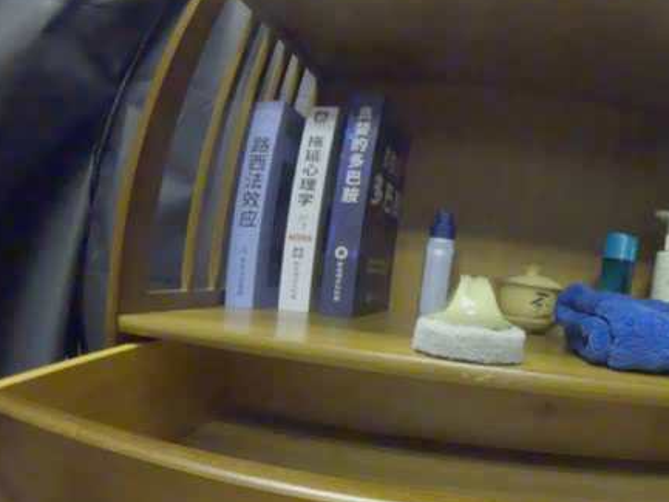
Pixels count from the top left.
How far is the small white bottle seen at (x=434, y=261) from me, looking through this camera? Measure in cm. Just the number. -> 56.2
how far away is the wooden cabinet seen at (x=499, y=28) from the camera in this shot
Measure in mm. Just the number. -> 496
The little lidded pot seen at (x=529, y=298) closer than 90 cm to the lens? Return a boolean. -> true
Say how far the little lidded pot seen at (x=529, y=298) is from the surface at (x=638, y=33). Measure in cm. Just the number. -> 36.0
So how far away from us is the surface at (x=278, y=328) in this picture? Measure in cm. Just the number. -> 39.7
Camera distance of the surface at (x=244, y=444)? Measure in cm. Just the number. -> 41.2
